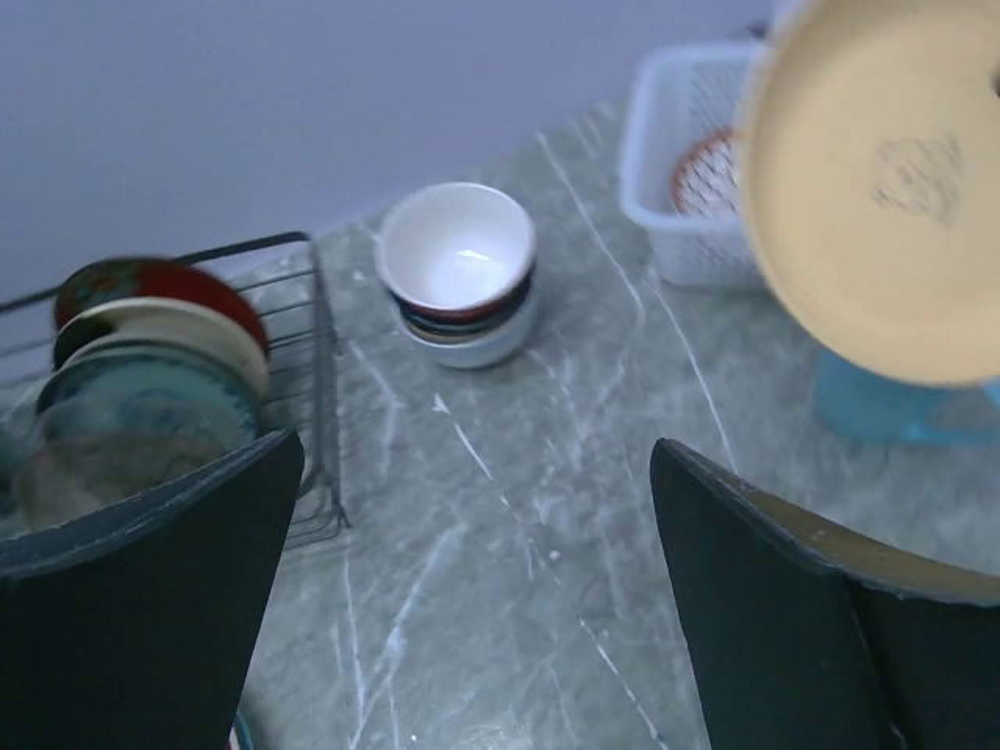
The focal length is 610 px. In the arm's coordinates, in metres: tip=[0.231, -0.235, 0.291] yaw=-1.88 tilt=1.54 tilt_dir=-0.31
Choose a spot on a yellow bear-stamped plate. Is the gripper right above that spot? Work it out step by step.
Yellow bear-stamped plate: pixel (869, 171)
Spot straight below the gripper: (567, 688)
Offset right in the image ≈ 0.174 m
Offset up in the image ≈ 0.184 m
Image right, in the arm's axes = (cos(yaw), sin(yaw)) = (cos(-1.88), sin(-1.88)) = (-0.304, -0.953)
Image up, in the arm's axes = (-sin(yaw), cos(yaw)) = (0.953, -0.304)
Move = offset right × image right + offset up × image up = 0.174 × (-0.304, -0.953) + 0.184 × (0.953, -0.304) = (0.122, -0.222) m
New position = tip + move = (0.231, -0.235) + (0.122, -0.222) = (0.353, -0.457) m
Distance to move = √(0.122² + (-0.222)²) = 0.253 m
Lined up (within 0.02 m)? 0.253 ≥ 0.02, so no
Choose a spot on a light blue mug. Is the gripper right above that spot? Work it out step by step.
Light blue mug: pixel (869, 407)
Spot straight below the gripper: (567, 688)
Offset right in the image ≈ 0.207 m
Offset up in the image ≈ 0.149 m
Image right, in the arm's axes = (cos(yaw), sin(yaw)) = (cos(-1.88), sin(-1.88)) = (-0.304, -0.953)
Image up, in the arm's axes = (-sin(yaw), cos(yaw)) = (0.953, -0.304)
Move = offset right × image right + offset up × image up = 0.207 × (-0.304, -0.953) + 0.149 × (0.953, -0.304) = (0.079, -0.243) m
New position = tip + move = (0.231, -0.235) + (0.079, -0.243) = (0.310, -0.478) m
Distance to move = √(0.079² + (-0.243)²) = 0.256 m
Lined up (within 0.02 m)? 0.256 ≥ 0.02, so no
